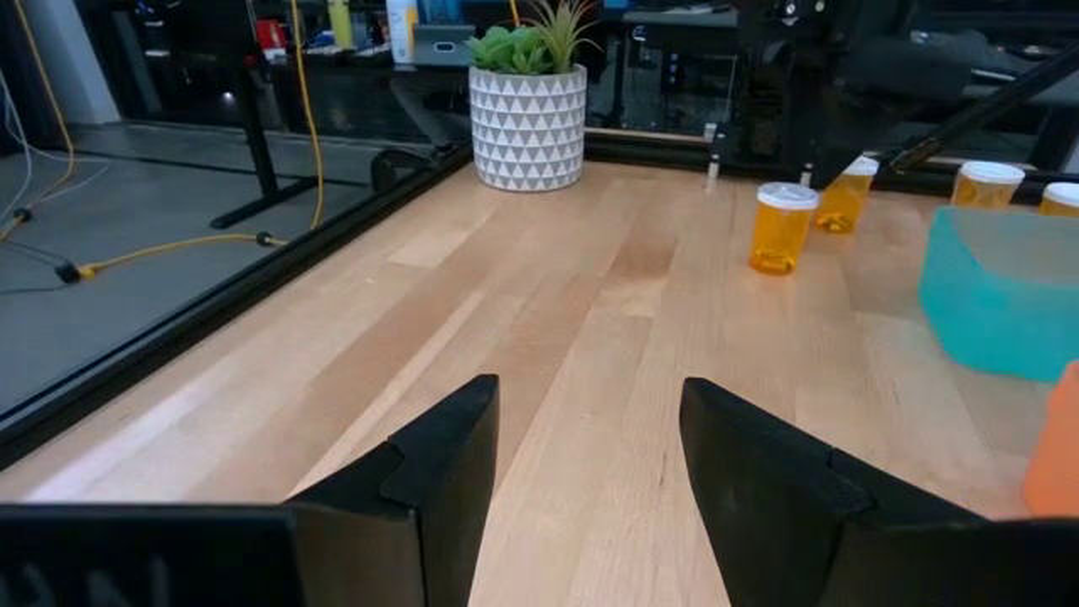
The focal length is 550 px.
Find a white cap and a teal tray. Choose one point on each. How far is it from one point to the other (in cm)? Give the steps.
White cap: at (788, 196), depth ≈ 43.8 cm
Teal tray: at (998, 289), depth ≈ 31.6 cm
Offset across the image ≈ 10.5 cm
Depth offset = 43.8 − 31.6 = 12.2 cm
Total distance = √(offset across the image² + depth offset²) = √(10.5² + 12.2²) = 16.1 cm
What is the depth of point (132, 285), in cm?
197.9
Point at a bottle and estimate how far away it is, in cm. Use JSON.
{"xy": [402, 27], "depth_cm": 189.7}
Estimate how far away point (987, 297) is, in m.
0.32
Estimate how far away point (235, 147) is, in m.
3.52
